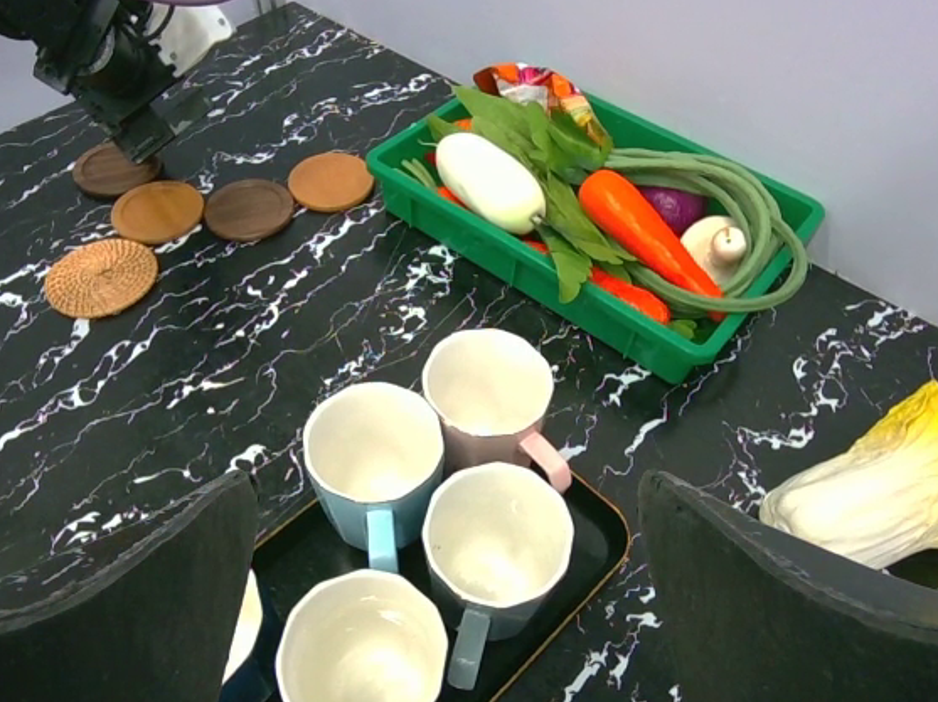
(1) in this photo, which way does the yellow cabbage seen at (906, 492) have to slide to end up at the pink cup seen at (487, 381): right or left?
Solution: left
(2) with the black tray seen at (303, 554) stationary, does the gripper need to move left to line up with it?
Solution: yes
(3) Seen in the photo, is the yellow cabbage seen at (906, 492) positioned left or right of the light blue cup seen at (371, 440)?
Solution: right
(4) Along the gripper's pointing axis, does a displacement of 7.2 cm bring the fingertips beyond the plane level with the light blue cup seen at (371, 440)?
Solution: no
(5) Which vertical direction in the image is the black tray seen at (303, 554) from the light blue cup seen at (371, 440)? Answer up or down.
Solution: down
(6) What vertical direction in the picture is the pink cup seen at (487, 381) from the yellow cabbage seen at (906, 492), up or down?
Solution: up
